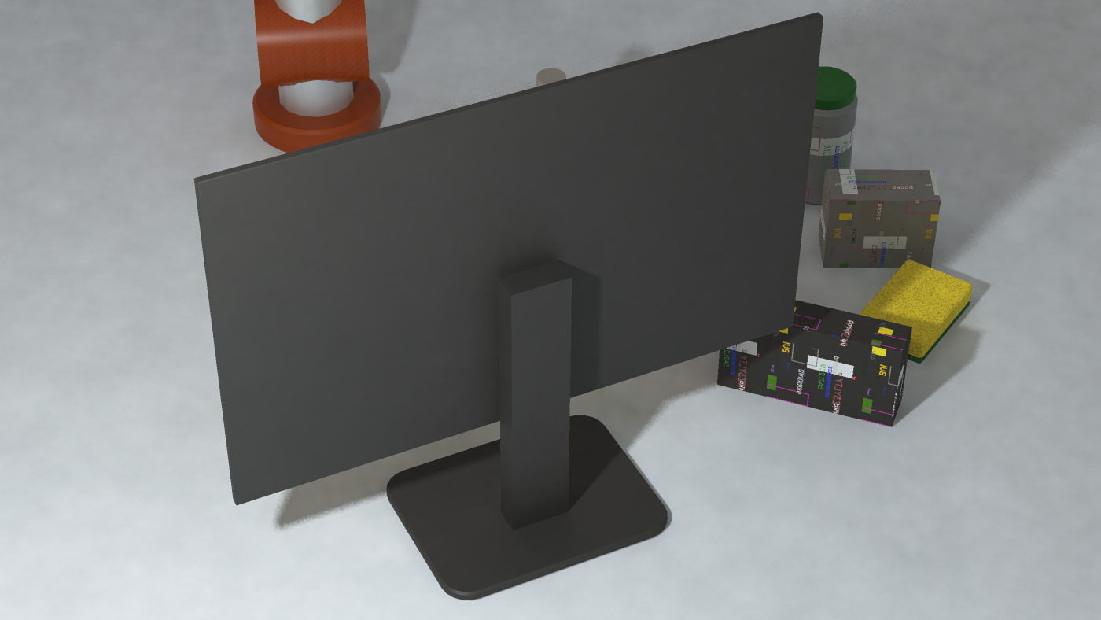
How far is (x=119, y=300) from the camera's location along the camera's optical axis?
7.213 feet

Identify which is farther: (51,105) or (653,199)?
(51,105)

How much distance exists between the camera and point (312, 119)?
2.387 m

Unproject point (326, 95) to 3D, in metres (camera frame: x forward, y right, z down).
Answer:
(2.377, -0.244, -0.234)

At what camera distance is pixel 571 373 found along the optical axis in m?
1.891

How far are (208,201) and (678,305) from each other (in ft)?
1.555

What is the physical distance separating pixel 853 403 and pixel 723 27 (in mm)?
695

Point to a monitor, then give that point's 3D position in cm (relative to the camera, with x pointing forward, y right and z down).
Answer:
(509, 291), at (176.9, -3.4, -1.5)

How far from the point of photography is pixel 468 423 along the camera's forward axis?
1870mm

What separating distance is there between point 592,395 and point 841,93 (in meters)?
0.431

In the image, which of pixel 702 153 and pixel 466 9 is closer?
pixel 702 153

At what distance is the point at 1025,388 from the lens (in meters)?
2.103

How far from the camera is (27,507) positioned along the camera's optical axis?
6.467 ft

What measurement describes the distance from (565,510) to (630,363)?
0.149 meters

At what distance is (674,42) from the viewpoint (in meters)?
2.576

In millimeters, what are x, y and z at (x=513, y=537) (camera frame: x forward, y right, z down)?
(1931, -33, 202)

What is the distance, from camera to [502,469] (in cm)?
191.4

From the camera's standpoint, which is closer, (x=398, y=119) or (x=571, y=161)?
(x=571, y=161)
